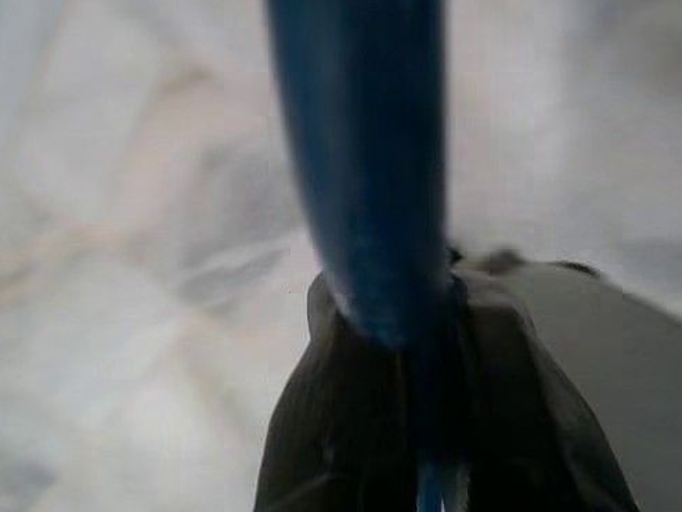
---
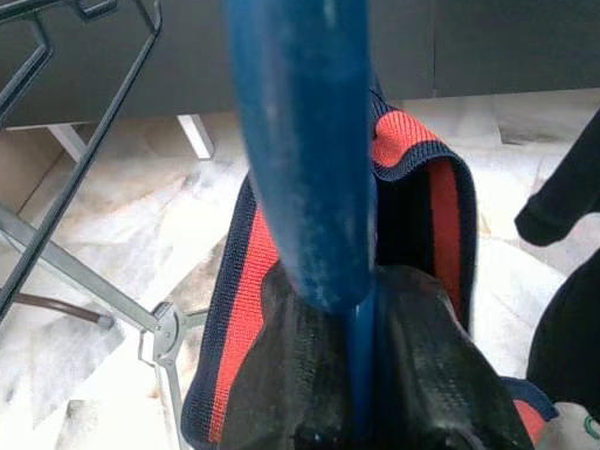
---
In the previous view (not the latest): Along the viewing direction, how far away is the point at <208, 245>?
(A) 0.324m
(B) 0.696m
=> B
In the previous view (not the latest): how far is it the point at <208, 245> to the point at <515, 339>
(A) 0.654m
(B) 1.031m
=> A
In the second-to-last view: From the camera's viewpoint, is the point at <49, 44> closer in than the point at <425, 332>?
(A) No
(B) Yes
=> A
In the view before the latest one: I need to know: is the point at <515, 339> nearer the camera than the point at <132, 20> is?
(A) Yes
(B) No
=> A
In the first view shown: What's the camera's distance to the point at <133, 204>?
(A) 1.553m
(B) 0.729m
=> B
